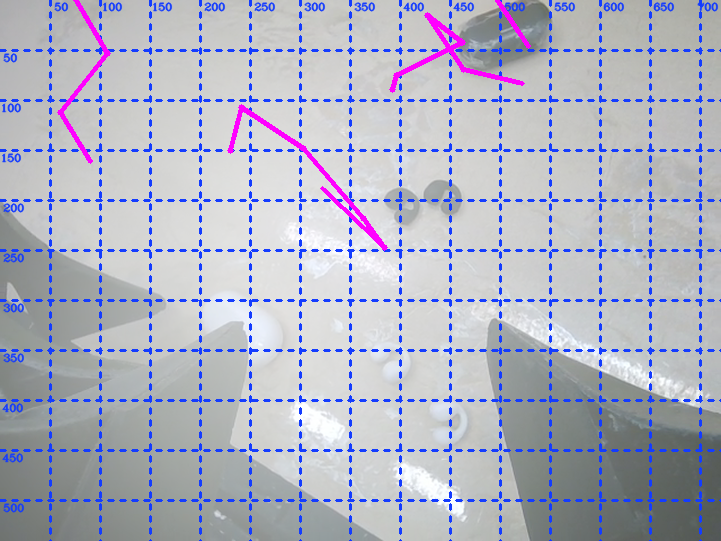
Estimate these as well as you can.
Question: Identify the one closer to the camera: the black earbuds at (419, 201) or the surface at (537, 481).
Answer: the surface at (537, 481)

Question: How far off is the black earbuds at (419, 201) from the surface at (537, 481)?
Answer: 9.4 inches

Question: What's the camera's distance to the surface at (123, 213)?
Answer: 15.4 inches

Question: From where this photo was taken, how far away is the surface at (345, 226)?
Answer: 13.0 inches

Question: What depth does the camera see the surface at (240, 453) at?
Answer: 12.2 inches

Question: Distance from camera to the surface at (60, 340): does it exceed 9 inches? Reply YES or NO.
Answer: YES

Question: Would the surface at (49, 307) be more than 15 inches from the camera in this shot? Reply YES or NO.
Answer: NO

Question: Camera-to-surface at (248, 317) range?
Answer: 12.1 inches

